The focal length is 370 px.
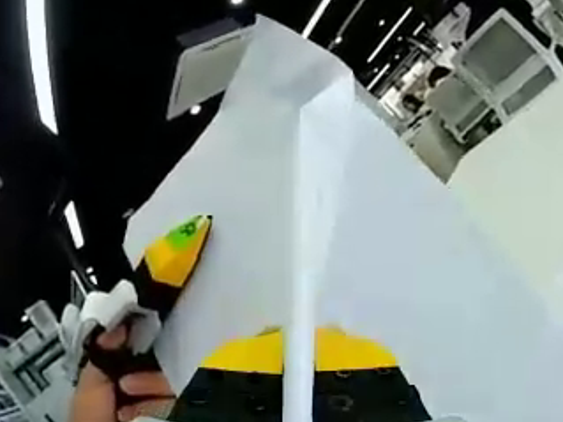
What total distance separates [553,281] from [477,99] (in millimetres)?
3278

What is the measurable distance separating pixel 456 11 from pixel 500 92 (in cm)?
97.6

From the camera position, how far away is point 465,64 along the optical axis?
1.845 meters

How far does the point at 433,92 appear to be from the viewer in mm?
3118

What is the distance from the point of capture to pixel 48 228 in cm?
65.9

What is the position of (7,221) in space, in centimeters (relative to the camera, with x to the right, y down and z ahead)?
(-59.6, 4.4, 65.2)

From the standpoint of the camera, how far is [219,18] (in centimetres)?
319.6

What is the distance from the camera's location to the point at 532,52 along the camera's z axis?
151.1cm

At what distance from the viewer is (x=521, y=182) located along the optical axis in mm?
480

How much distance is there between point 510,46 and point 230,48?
2460 mm

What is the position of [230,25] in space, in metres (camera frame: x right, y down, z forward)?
(-0.487, -1.683, 3.079)

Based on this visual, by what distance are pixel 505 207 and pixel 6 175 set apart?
898 millimetres

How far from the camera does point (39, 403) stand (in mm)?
3374

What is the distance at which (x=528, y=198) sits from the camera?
0.421 meters

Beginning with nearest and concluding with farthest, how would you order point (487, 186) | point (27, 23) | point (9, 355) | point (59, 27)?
point (487, 186) → point (27, 23) → point (59, 27) → point (9, 355)

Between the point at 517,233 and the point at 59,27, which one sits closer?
the point at 517,233

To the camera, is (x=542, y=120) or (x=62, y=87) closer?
(x=542, y=120)

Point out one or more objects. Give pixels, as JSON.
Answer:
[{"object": "papers", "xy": [262, 212]}]
